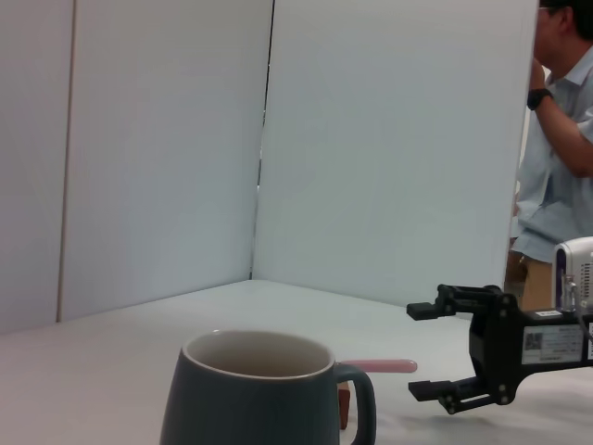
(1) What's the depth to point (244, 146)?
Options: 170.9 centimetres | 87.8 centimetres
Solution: 87.8 centimetres
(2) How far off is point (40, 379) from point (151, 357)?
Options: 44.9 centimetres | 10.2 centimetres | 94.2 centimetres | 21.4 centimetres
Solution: 10.2 centimetres
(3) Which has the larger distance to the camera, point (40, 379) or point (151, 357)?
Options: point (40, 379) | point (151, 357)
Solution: point (151, 357)
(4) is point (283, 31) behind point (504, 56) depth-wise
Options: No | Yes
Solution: Yes
